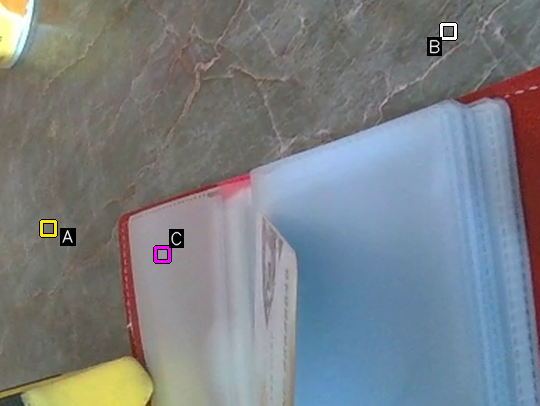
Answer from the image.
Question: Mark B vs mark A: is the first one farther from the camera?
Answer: No

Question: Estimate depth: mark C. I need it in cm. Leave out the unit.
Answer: 17.9

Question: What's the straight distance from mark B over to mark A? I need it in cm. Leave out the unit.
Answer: 22.6

